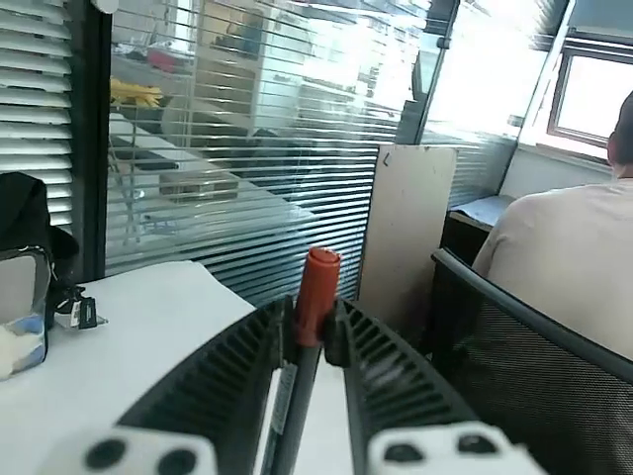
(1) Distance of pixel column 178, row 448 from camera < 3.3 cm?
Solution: no
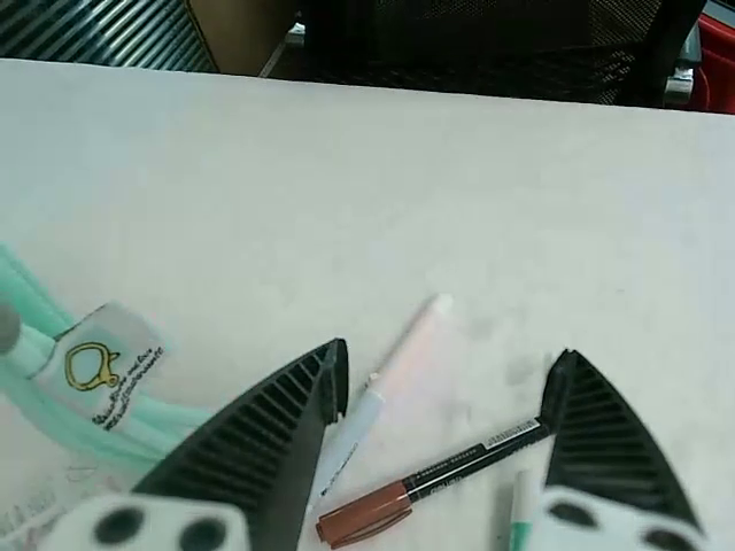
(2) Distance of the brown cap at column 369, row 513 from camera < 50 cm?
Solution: yes
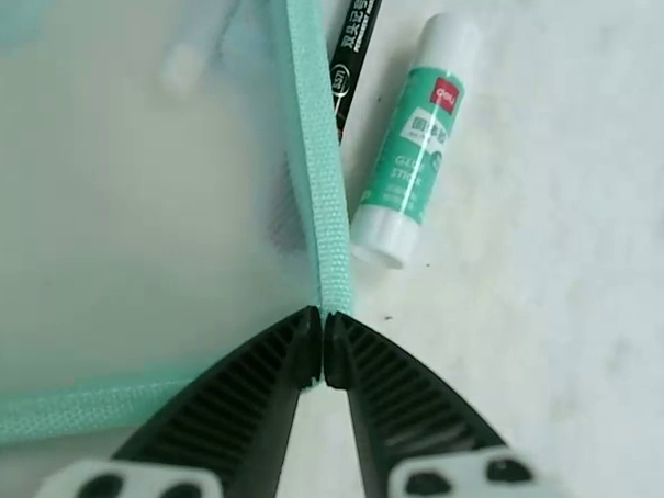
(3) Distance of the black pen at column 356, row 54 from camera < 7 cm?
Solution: no
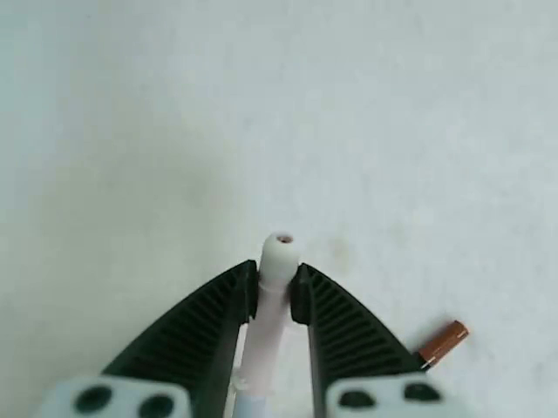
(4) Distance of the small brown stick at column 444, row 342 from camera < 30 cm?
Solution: yes
